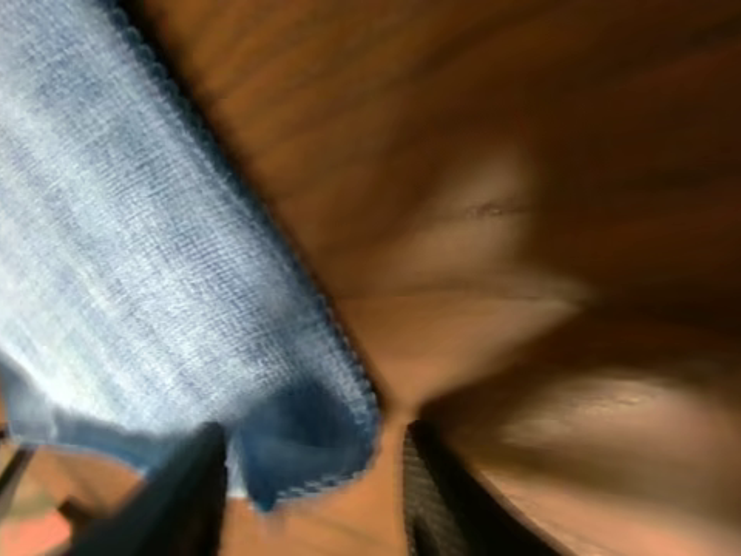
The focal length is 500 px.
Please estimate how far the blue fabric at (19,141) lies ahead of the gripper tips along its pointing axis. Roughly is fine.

5 cm

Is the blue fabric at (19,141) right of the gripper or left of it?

left

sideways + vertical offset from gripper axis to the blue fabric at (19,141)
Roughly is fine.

left: 7 cm and up: 5 cm

